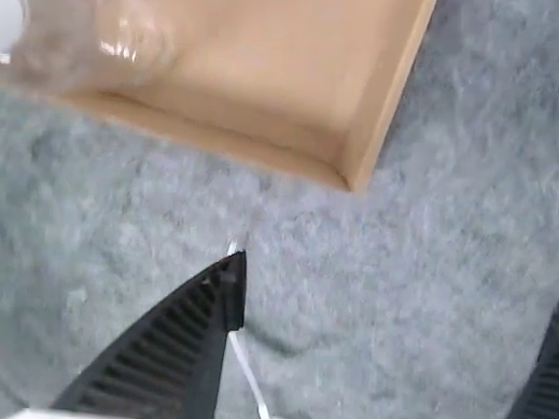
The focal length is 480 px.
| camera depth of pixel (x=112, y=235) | 24 centimeters. |
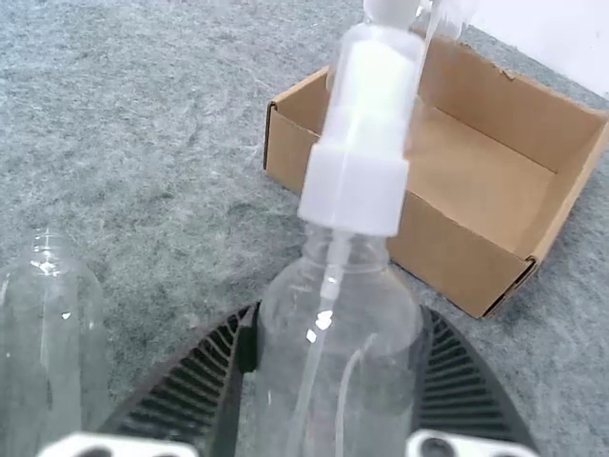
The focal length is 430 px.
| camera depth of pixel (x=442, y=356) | 10 centimeters. |
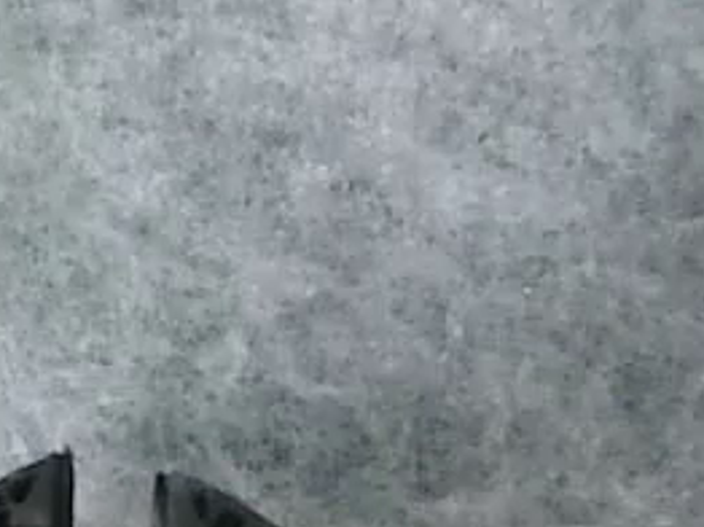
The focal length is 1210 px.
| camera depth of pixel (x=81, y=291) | 15 centimeters. |
